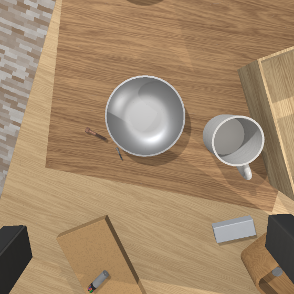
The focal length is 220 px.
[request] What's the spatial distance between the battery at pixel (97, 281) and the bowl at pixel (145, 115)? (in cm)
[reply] ~33.3 cm
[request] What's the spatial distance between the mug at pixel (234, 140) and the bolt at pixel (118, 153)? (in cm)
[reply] ~21.2 cm
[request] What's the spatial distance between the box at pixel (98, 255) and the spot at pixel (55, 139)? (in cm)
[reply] ~24.2 cm
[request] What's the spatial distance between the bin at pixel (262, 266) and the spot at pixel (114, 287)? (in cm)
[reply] ~28.2 cm
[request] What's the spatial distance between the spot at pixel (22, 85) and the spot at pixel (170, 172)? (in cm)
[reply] ~127.5 cm
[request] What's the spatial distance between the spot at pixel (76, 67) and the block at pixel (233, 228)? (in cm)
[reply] ~41.3 cm
